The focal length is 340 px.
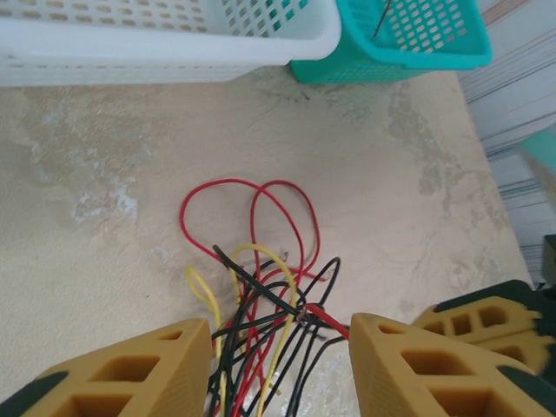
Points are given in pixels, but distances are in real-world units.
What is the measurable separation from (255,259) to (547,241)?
194mm

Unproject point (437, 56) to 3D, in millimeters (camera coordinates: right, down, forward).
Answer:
(154, -142, 317)

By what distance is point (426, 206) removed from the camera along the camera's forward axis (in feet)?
1.432

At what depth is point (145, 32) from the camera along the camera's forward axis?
0.159 meters

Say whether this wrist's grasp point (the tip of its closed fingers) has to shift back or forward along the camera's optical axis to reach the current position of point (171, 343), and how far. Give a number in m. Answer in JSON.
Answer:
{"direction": "back", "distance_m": 0.018}

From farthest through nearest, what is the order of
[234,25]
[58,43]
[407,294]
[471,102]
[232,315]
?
1. [471,102]
2. [407,294]
3. [234,25]
4. [232,315]
5. [58,43]

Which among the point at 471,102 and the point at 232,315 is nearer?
the point at 232,315

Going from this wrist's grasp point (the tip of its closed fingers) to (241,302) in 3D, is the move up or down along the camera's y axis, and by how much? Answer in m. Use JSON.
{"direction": "down", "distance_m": 0.038}

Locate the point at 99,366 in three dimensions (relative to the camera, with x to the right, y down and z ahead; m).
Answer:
(-0.035, 0.032, 0.067)

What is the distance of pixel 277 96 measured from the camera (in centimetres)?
33.9

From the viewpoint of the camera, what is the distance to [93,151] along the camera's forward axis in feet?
0.768

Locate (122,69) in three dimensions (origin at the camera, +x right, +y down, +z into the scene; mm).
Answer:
(-94, -85, 208)

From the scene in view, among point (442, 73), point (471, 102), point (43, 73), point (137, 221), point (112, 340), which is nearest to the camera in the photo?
point (43, 73)

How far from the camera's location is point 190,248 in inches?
10.11

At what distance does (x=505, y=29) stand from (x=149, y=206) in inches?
25.46

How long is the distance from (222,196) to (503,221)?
1.621 ft

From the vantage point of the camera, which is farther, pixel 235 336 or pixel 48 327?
pixel 235 336

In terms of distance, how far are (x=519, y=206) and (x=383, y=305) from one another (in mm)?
425

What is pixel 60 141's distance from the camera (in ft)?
0.736

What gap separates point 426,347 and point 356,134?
0.347 m

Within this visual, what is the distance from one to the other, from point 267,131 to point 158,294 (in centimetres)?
17.5

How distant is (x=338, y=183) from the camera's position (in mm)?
359

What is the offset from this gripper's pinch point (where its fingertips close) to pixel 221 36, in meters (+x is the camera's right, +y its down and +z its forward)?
(-0.029, -0.127, 0.090)

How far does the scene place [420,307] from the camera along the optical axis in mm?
387

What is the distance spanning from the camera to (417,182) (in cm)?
43.9

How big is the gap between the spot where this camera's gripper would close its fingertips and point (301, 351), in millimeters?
217

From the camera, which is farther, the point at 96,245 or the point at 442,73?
the point at 442,73
